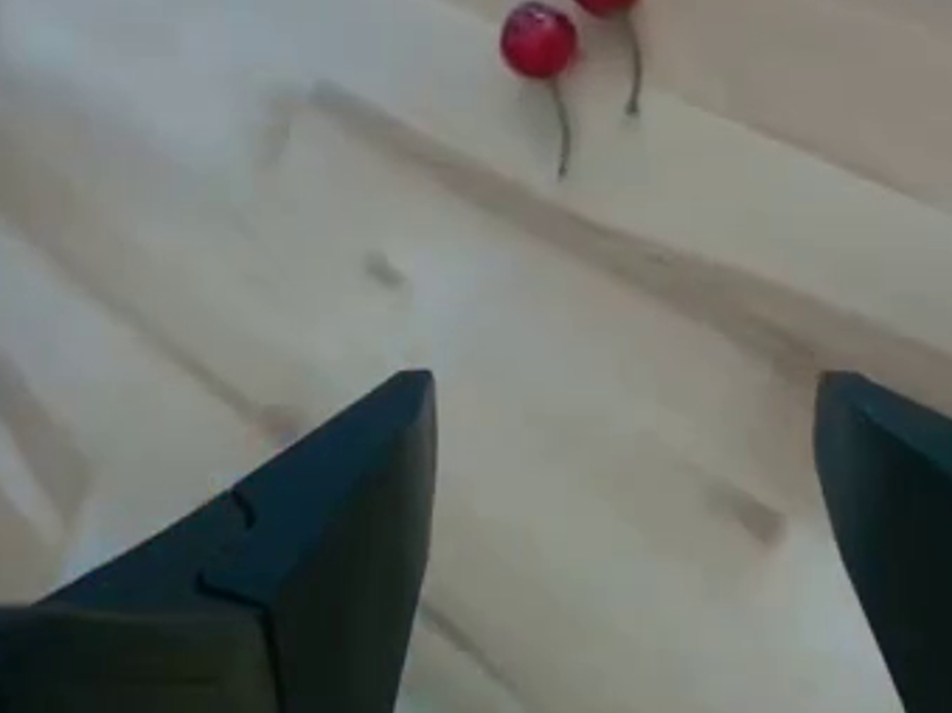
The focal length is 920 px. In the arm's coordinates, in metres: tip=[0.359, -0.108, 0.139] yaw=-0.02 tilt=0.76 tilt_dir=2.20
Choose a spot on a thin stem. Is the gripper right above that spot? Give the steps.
Thin stem: pixel (551, 80)
Going straight down, the gripper lands at: (885, 433)
Offset right in the image ~ -0.094 m
Offset up in the image ~ 0.111 m
Image right, in the arm's axes = (cos(yaw), sin(yaw)) = (cos(-0.02), sin(-0.02)) = (1.000, -0.020)
Image up, in the arm's axes = (-sin(yaw), cos(yaw)) = (0.020, 1.000)
Move = offset right * image right + offset up * image up = -0.094 * (1.000, -0.020) + 0.111 * (0.020, 1.000) = (-0.092, 0.113) m
New position = tip + move = (0.359, -0.108) + (-0.092, 0.113) = (0.267, 0.005) m
Distance to move = sqrt((-0.092)**2 + 0.113**2) = 0.146 m
Lined up (within 0.02 m)? 0.146 >= 0.02, so no
